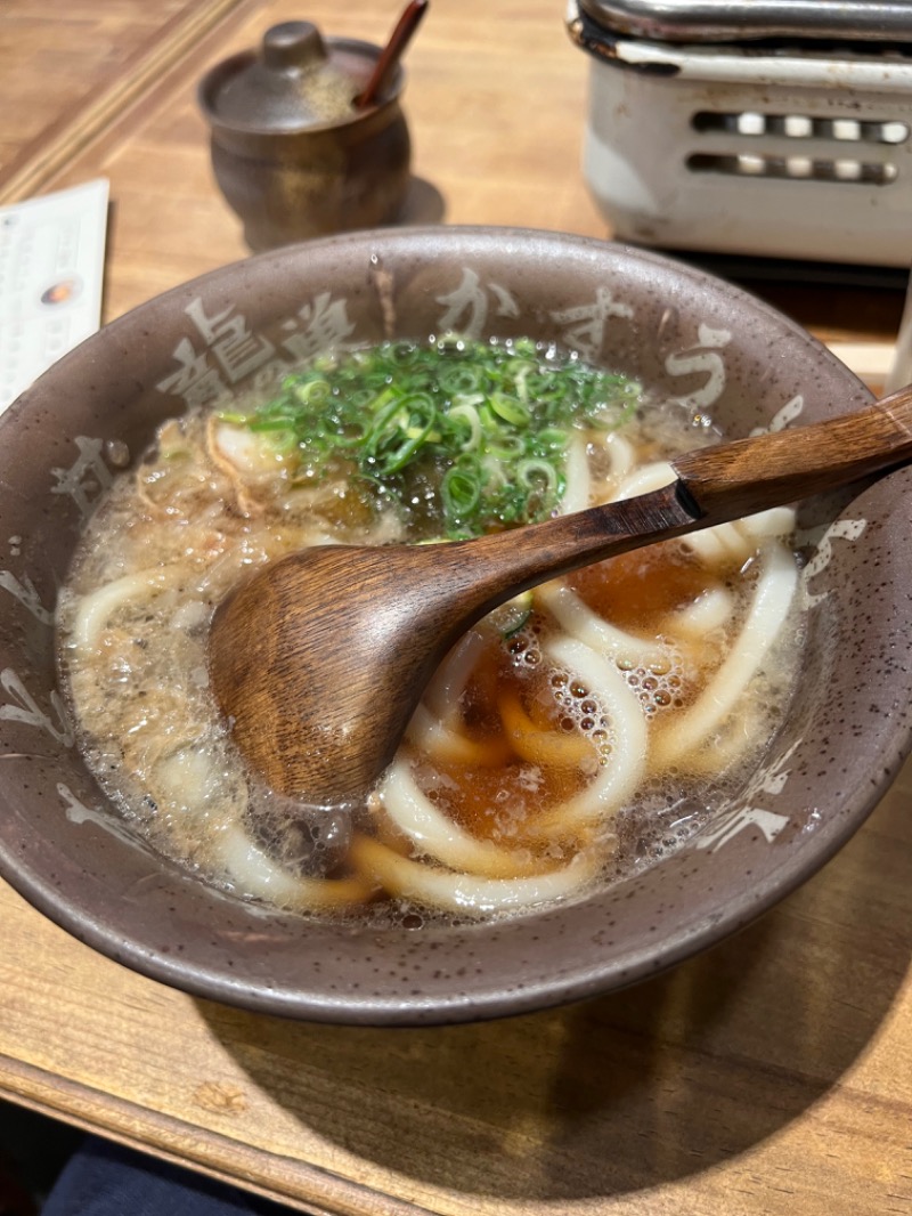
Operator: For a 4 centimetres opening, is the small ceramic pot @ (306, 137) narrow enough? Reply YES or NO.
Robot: NO
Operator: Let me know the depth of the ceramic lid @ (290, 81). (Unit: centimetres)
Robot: Around 43.5 centimetres.
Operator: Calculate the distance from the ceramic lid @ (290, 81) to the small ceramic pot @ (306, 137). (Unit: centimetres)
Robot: Roughly 2.9 centimetres.
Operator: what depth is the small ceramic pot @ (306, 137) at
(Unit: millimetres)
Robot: Roughly 420 millimetres from the viewpoint.
